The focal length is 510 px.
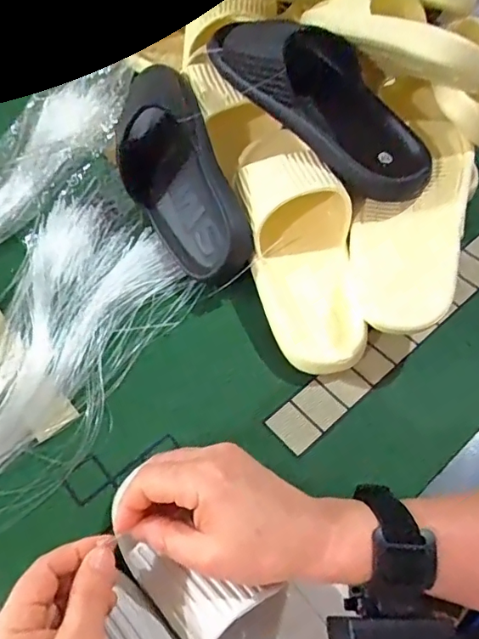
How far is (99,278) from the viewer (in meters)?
0.50

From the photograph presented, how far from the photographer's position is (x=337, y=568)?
285mm

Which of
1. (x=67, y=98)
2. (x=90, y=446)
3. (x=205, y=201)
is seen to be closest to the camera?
(x=90, y=446)

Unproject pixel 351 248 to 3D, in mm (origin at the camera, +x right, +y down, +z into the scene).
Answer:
(102, -65, 463)

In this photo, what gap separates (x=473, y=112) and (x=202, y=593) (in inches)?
17.94

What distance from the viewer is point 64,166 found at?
0.59 meters

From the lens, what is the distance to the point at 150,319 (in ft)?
1.58

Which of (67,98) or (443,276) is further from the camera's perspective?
(67,98)

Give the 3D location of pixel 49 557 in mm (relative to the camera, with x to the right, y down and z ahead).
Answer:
(-108, 136, 290)

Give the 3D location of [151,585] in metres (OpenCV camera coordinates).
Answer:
(-0.056, 0.168, 0.322)

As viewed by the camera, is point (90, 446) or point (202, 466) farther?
point (90, 446)

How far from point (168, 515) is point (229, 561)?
0.05 metres

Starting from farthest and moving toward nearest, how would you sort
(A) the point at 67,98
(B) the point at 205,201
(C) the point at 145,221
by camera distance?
1. (A) the point at 67,98
2. (C) the point at 145,221
3. (B) the point at 205,201

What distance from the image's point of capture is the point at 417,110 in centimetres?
63.3

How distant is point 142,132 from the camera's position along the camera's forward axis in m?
0.50

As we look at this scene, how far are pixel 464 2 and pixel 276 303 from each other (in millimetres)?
367

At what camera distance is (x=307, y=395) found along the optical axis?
0.44m

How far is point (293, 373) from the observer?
1.473ft

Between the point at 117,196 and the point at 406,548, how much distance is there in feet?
1.52

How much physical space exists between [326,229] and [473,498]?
25.4 centimetres

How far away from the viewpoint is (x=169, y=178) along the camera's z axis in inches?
20.19

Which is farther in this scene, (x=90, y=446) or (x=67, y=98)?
(x=67, y=98)

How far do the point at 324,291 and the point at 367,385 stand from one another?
3.60 inches
